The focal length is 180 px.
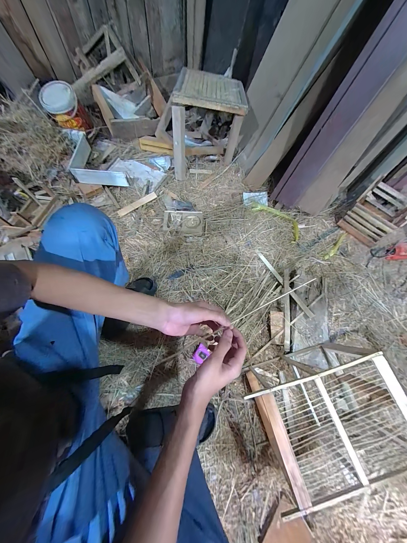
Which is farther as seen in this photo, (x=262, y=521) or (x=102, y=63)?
(x=102, y=63)

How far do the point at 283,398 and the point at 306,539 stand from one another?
295mm

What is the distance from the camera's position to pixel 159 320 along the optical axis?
1.062 ft

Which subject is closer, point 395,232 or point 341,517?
point 341,517

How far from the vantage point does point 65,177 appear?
3.410 ft

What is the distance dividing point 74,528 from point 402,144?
1478mm

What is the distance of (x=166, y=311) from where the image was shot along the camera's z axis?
32.2 cm

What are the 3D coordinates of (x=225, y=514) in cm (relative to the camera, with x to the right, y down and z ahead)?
(5.8, 64.6, 48.4)

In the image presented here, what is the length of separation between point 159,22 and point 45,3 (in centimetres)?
59.5

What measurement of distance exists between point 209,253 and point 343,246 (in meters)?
0.639

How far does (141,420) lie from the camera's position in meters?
0.592

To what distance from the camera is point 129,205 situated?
95.7 centimetres

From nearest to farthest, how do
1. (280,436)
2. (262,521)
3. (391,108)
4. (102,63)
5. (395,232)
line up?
(280,436), (262,521), (391,108), (395,232), (102,63)

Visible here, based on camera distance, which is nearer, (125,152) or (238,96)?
(238,96)

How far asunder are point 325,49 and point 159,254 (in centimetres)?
102.1

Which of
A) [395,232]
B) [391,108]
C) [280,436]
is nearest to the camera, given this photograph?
[280,436]

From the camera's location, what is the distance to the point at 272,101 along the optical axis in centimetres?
90.0

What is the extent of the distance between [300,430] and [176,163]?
134.3cm

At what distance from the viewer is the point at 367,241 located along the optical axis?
0.859m

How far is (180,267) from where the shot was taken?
0.809m

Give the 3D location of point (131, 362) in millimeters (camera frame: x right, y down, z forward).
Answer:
(-255, 322, 641)

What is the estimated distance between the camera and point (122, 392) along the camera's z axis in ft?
2.012

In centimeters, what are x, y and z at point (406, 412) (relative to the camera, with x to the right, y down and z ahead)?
(44.0, 30.5, 39.5)
